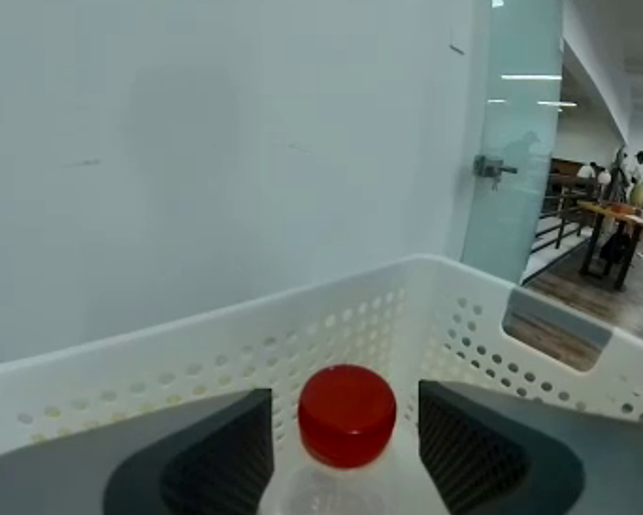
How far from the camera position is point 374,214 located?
2.847 ft

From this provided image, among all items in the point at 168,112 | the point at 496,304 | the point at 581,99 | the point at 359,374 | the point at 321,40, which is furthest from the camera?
the point at 581,99

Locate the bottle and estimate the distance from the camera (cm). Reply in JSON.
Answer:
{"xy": [347, 419], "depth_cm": 8.4}

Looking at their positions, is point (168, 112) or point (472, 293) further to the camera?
point (168, 112)

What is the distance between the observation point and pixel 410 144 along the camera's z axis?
844 mm

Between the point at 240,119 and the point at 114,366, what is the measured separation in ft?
1.916

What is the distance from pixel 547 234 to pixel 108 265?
451.5cm

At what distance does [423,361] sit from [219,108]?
60.9 centimetres

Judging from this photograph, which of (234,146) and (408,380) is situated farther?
(234,146)

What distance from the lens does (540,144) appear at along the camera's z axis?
125.4 centimetres

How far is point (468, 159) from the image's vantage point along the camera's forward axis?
3.325ft

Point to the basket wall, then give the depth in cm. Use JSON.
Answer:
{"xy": [215, 338], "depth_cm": 16.6}

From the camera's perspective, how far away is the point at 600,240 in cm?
274.5

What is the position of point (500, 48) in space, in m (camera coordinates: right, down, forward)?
(0.732, -0.878, 0.874)

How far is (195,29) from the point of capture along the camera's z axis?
0.465 m

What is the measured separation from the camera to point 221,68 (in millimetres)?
523

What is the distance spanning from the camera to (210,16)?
46.6 centimetres

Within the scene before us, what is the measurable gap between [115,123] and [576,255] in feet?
15.154

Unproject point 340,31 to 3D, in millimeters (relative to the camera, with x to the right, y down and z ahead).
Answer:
(38, -578, 603)
